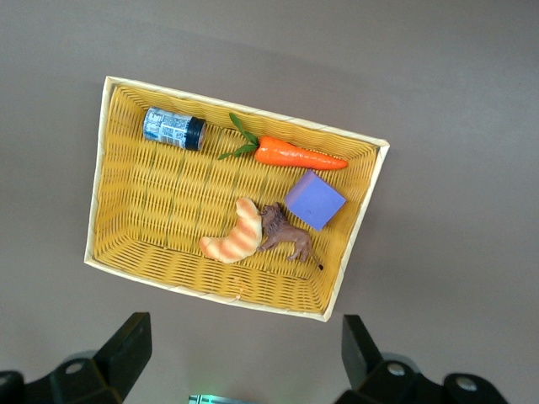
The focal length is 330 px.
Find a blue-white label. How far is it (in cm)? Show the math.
Pixel: (172, 127)
Edge pixels: (143, 121), (203, 136)
Span in pixels = sqrt((203 - 143)**2 + (136 - 121)**2) = 62 px
Real span ~ 8.2 cm
Distance from the camera = focal length * real span / span in pixels = 330 * 8.2 / 62 = 43.6 cm
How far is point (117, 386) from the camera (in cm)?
11.6
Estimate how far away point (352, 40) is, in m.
0.472
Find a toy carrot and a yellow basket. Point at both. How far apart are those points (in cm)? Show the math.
Toy carrot: at (299, 156), depth ~ 48.2 cm
Yellow basket: at (98, 185), depth ~ 46.0 cm
Gap across the image ~ 29.1 cm
Depth gap = 48.2 - 46.0 = 2.2 cm
Total distance = sqrt(gap across the image**2 + depth gap**2) = sqrt(29.1**2 + 2.2**2) = 29.2 cm
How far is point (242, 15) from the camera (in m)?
0.464
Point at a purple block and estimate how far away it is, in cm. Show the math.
Pixel: (315, 199)
Edge pixels: (295, 185), (332, 217)
Span in pixels = sqrt((332 - 295)**2 + (217 - 185)**2) = 49 px
Real span ~ 7.3 cm
Distance from the camera = focal length * real span / span in pixels = 330 * 7.3 / 49 = 49.2 cm
